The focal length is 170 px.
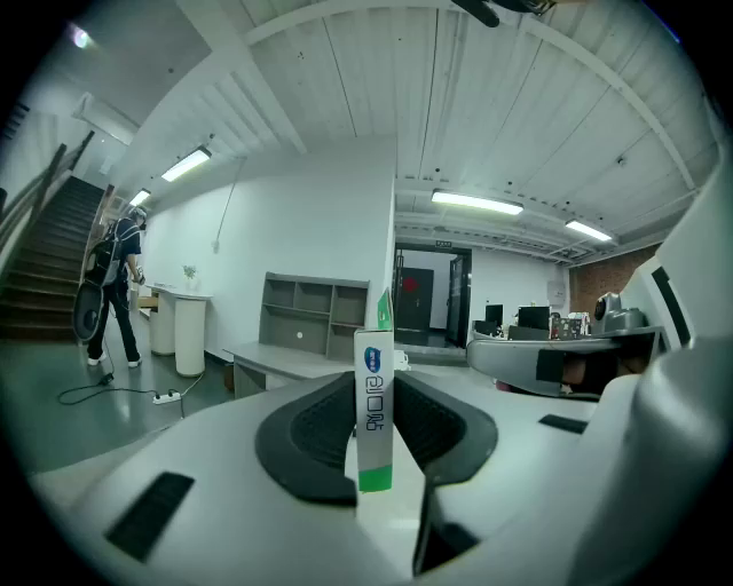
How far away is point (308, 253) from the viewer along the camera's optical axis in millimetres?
1348

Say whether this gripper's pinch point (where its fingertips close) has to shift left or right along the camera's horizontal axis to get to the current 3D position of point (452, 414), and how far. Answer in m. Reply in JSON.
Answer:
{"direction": "right", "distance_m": 0.024}

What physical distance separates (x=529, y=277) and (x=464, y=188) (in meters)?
3.208

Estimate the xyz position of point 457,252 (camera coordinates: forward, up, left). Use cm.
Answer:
(381.2, 96.7, -211.2)

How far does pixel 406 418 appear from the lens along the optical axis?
0.083 meters

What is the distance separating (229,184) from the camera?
1570 mm

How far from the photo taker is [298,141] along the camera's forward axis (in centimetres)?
129.1

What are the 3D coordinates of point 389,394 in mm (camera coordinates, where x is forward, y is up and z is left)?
(93, -59, -12)

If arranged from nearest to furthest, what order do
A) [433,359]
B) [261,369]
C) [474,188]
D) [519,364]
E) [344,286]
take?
1. [519,364]
2. [261,369]
3. [344,286]
4. [474,188]
5. [433,359]

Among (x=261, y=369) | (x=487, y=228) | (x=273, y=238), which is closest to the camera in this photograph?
(x=261, y=369)

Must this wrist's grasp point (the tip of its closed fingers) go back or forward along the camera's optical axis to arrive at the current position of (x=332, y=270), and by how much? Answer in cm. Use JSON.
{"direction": "forward", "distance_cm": 120.2}

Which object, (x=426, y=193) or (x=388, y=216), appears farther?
(x=426, y=193)

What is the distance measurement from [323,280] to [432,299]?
142.64 inches

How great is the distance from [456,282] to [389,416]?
14.968 feet

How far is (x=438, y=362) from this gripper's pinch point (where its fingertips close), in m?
3.796

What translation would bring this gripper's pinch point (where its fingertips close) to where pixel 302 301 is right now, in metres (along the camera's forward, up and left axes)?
(1.195, -0.015, 0.521)

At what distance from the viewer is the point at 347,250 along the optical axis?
1.313 m

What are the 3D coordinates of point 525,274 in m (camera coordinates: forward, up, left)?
(3.431, 0.467, -3.870)

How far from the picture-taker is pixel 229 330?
140.3cm

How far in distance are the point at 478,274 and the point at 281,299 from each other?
4.005 m

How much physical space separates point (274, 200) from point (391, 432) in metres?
1.912

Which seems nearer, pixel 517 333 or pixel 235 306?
pixel 235 306

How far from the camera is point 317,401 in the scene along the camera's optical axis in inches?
2.62

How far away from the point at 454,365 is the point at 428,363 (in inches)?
20.72

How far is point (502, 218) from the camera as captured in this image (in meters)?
2.496

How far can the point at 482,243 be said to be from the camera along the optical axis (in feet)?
11.175

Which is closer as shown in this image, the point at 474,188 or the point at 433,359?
the point at 474,188
